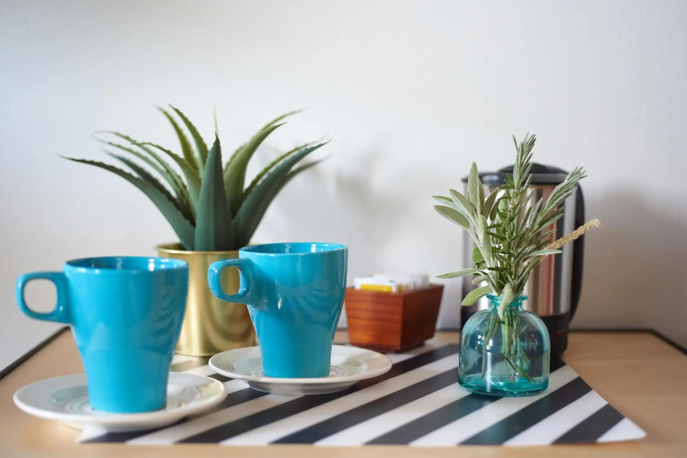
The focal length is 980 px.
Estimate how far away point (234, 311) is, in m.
0.926
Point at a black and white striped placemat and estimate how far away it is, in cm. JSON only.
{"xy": [396, 414], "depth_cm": 75.7}
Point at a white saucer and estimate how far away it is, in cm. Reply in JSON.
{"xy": [84, 415], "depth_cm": 70.0}
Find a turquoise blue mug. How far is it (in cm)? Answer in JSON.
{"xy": [119, 324], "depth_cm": 70.6}
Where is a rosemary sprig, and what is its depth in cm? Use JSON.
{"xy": [507, 227], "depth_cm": 81.7}
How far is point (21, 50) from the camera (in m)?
1.077
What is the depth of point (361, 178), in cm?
109.6
